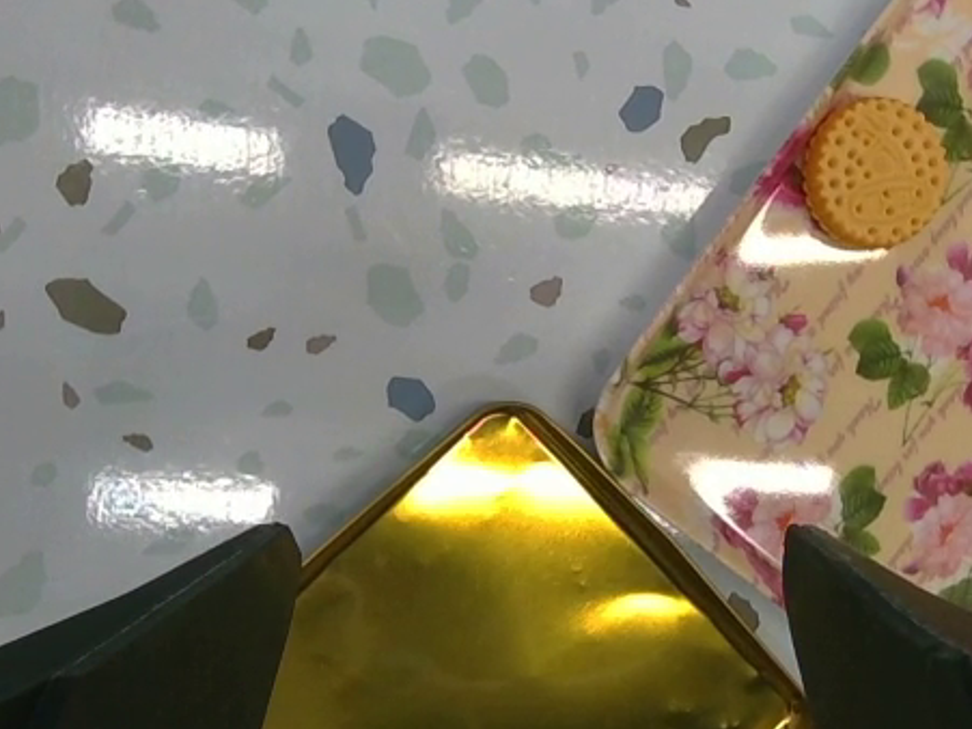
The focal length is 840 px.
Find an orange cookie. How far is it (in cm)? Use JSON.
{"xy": [873, 164], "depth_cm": 26.5}
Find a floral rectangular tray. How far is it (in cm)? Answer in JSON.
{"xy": [929, 397], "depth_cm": 29.5}
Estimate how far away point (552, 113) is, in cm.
25.4
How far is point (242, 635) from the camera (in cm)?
12.2
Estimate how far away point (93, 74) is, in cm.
22.2
